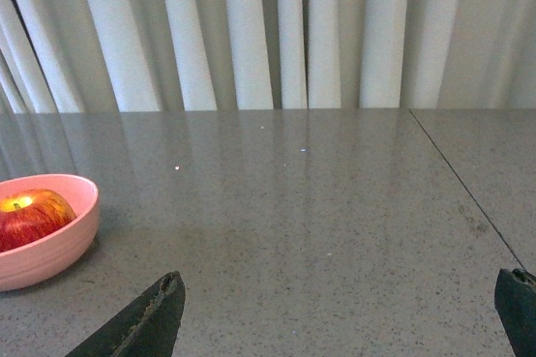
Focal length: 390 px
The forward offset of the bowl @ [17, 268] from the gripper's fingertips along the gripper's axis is 5.7 inches.
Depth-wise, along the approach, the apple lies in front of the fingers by 7.5 inches.
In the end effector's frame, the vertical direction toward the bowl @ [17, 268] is down.
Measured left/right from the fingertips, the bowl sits 8.6 inches to the left.
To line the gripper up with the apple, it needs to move 9.4 inches to the left.
